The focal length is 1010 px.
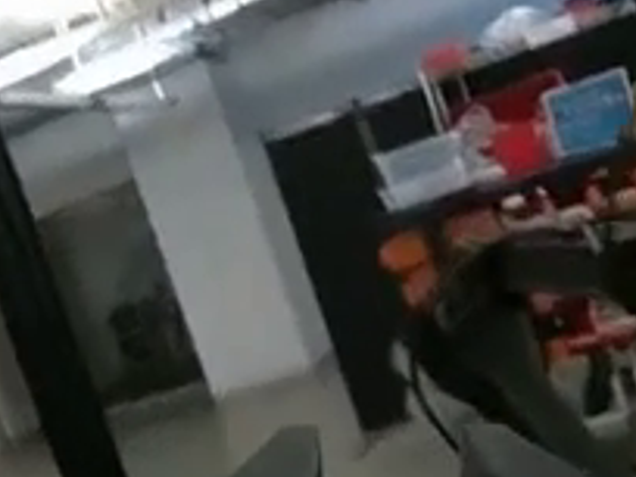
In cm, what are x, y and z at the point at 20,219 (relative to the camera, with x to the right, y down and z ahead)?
(-20.9, -1.3, 70.3)

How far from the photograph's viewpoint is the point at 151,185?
18.836ft

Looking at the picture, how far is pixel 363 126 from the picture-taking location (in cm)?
494.1

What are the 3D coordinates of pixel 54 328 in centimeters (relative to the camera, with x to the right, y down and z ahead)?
(-18.5, 6.3, 69.7)

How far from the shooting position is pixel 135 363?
567.0 centimetres

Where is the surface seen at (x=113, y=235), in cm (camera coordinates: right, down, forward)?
(-115.7, -1.3, 567.1)

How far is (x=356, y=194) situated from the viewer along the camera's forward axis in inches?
195.00

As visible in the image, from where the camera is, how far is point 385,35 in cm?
546.3

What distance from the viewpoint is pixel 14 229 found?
69.6 centimetres

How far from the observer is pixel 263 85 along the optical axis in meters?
5.612

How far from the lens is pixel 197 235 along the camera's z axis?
5.679m

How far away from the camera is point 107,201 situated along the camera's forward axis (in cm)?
568.5
